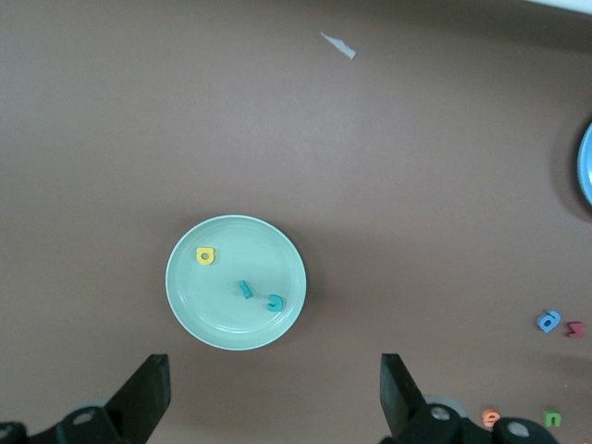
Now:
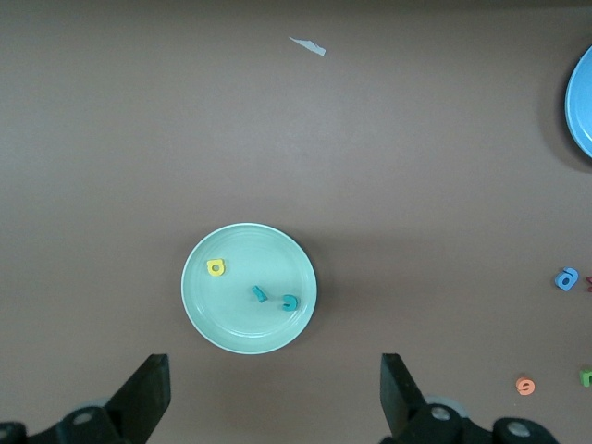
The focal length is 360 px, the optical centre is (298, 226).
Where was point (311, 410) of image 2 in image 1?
[278, 412]
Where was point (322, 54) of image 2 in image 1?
[351, 56]
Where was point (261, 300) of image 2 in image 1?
[246, 296]
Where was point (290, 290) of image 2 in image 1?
[278, 291]
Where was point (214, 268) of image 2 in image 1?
[203, 256]
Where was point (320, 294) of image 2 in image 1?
[308, 299]
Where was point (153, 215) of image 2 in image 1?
[147, 192]
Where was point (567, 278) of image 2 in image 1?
[549, 321]
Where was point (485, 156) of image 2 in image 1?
[493, 189]
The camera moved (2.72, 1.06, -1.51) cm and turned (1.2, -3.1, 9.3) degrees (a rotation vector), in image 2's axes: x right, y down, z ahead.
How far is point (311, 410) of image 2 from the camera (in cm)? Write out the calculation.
In image 1: (278, 412)
Lens distortion: small
Corrected for the turn = (278, 412) rotated by (-1.2, 3.1, -9.3) degrees = (329, 421)
Parallax in x = 329 − 311 = 18 px
Pixels from centre = 329 − 298 = 31 px
Depth = (focal length × move right − pixels from centre × move ahead) / parallax = (360 × 2.72 − 31 × (-1.51)) / 18 = (979.2 − (-46.81)) / 18 = 1026.01 / 18 = 57.0 cm
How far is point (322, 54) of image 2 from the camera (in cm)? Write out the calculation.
In image 1: (351, 56)
Lens distortion: small
Corrected for the turn = (351, 56) rotated by (-1.2, 3.1, -9.3) degrees = (343, 56)
Parallax in x = 343 − 322 = 21 px
Pixels from centre = 343 − 298 = 45 px
Depth = (focal length × move right − pixels from centre × move ahead) / parallax = (360 × 2.72 − 45 × (-1.51)) / 21 = (979.2 − (-67.95)) / 21 = 1047.15 / 21 = 49.9 cm
